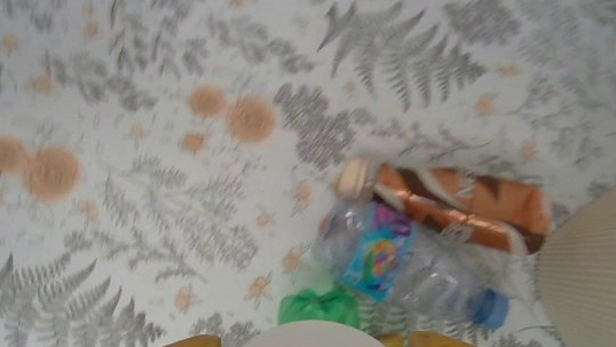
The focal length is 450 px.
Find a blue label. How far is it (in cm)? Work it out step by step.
Location: (382, 247)
Edges: (361, 292), (398, 213)
Apparent size = √((398 - 361)² + (292 - 213)²) = 87 px
Actual size ≈ 6.7 cm
Depth = focal length · actual size / apparent size = 450 · 6.7 / 87 = 34.7 cm
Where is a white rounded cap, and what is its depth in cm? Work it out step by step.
Location: (354, 175)
Edges: (344, 197), (361, 157)
Apparent size = √((361 - 344)² + (197 - 157)²) = 43 px
Actual size ≈ 3.6 cm
Depth = focal length · actual size / apparent size = 450 · 3.6 / 43 = 37.7 cm
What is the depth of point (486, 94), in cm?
41.7
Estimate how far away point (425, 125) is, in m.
0.41
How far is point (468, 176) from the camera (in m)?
0.35
